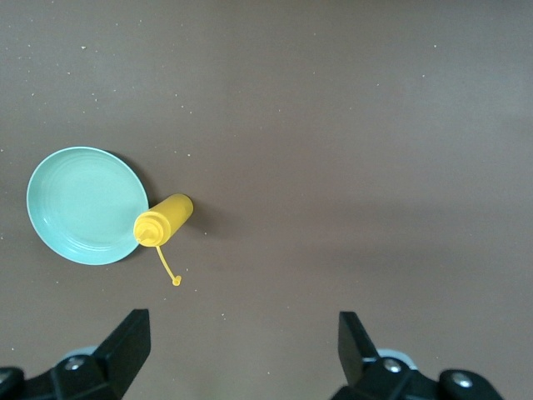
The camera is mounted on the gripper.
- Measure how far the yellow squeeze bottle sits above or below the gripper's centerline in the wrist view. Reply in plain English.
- In the gripper frame, the vertical correction needed to align with the yellow squeeze bottle is 0.5 centimetres up.
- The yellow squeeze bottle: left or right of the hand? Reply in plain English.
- In the photo, the yellow squeeze bottle is found to the left of the gripper.
